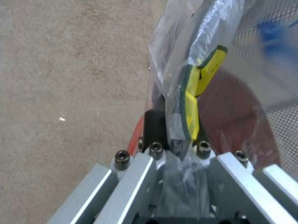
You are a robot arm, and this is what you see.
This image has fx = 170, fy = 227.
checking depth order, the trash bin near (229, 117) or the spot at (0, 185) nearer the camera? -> the trash bin near (229, 117)
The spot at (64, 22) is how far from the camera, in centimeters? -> 50.6 centimeters
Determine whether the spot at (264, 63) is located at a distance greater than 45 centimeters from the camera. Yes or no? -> no
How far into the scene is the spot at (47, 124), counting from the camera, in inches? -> 15.9 inches
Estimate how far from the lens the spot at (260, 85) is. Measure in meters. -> 0.193 meters
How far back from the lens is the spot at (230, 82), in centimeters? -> 20.4 centimeters
